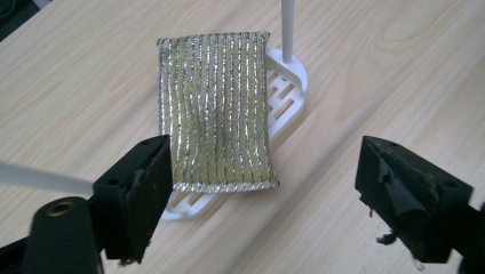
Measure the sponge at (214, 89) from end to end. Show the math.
Real size ≈ 12.9 cm
Edges: (211, 34), (221, 192)
Size in the image = √((221 − 211)² + (192 − 34)²) = 158 px
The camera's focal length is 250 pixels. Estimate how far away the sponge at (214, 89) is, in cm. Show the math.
Depth = focal length × real size / size in the image = 250 × 12.9 / 158 = 20.4 cm
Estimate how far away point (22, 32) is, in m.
0.299
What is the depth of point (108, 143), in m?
0.235
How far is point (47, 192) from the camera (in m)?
0.227
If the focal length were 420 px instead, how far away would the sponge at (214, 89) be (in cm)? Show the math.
Depth = focal length × real size / size in the image = 420 × 12.9 / 158 = 34.3 cm
